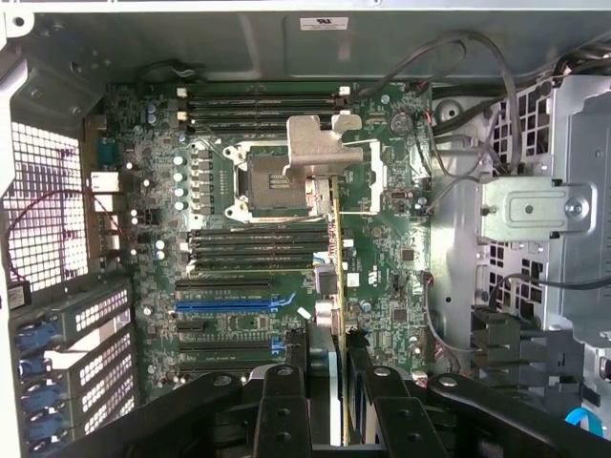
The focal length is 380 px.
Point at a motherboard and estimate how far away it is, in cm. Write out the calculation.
Position in the image: (258, 239)
Endpoints: (128, 243), (428, 233)
Size in pixels = sqrt((428 - 128)^2 + (243 - 233)^2) = 300 px
True size ≈ 28.2 cm
Depth = focal length * true size / size in pixels = 380 * 28.2 / 300 = 35.7 cm
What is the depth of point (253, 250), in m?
0.35
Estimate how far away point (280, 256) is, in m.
0.35
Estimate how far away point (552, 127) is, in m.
0.28
